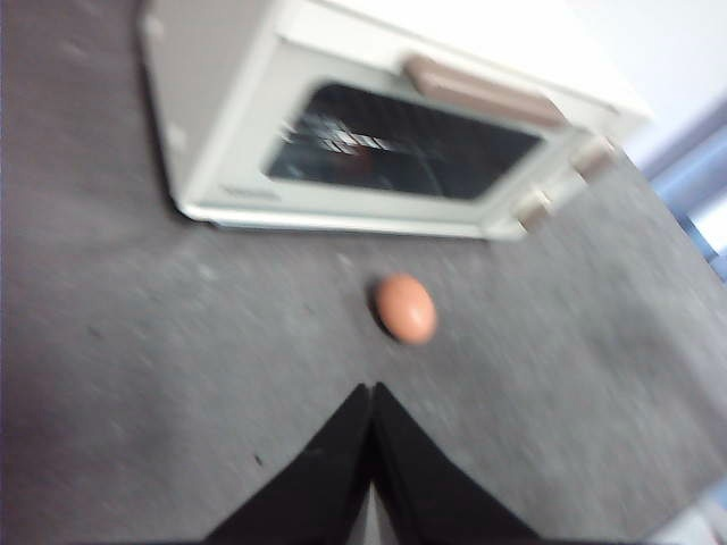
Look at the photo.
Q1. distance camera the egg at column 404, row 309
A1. around 16.2 inches

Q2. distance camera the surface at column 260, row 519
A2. around 2.8 inches

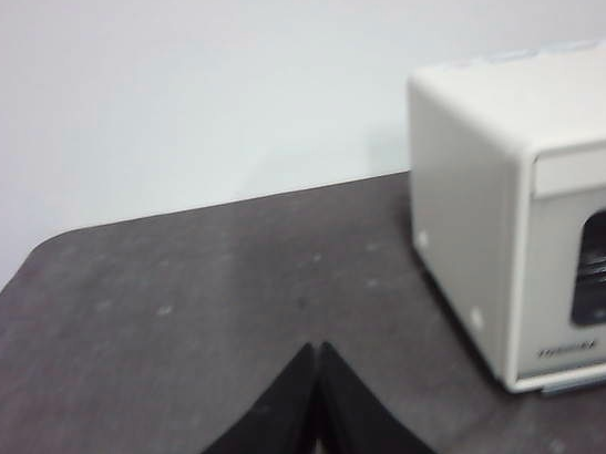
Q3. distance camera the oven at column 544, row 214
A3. around 10.8 inches

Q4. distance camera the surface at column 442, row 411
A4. around 14.3 inches

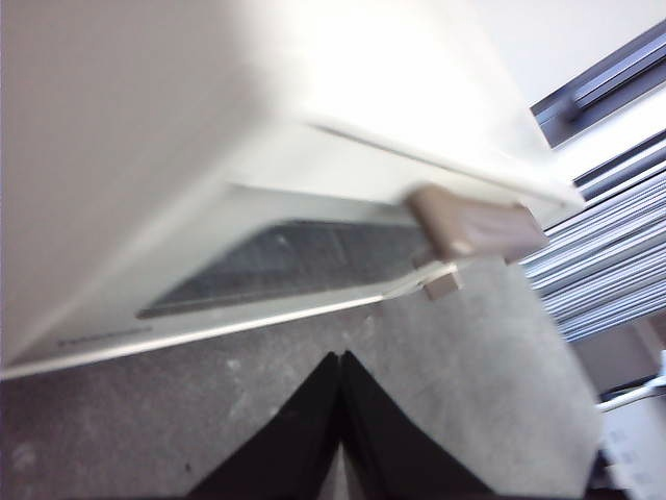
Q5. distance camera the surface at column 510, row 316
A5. around 30.6 inches

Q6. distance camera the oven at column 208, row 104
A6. around 3.8 inches

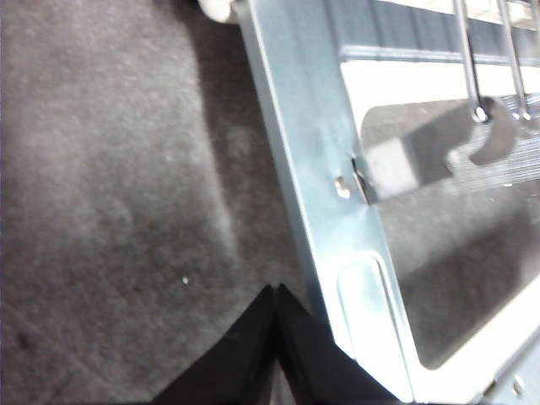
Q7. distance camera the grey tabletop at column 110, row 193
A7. around 4.5 inches

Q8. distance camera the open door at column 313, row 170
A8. around 4.3 inches

